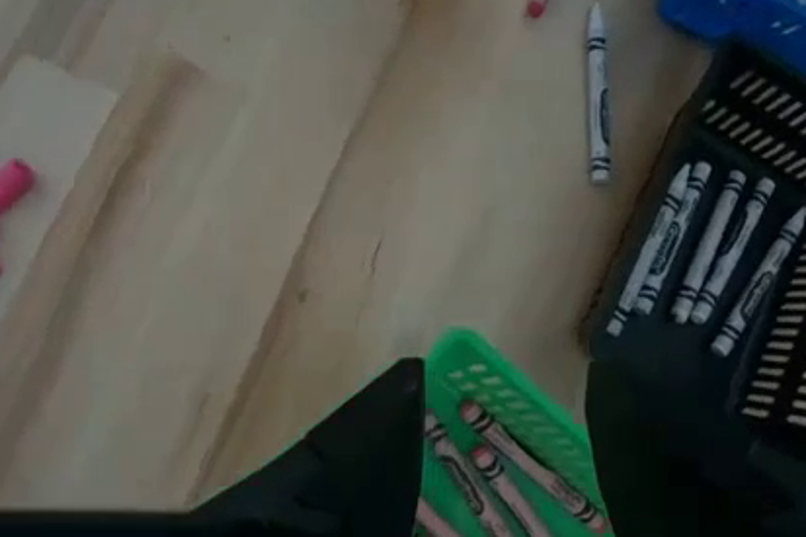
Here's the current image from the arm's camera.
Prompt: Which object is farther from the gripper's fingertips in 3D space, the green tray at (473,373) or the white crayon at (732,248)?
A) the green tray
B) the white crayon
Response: B) the white crayon

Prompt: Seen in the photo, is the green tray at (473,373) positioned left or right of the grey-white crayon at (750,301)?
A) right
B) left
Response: B) left

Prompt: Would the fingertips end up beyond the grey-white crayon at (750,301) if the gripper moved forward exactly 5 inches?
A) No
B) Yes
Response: A) No

